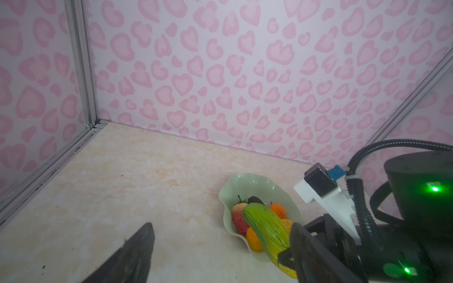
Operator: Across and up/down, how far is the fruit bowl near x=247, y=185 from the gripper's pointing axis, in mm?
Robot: right: 83 millimetres; down: 234 millimetres
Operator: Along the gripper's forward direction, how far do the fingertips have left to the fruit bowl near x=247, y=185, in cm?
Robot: 30.4 centimetres
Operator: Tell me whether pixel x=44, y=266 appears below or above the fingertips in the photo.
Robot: below
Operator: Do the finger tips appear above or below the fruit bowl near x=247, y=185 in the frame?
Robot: below
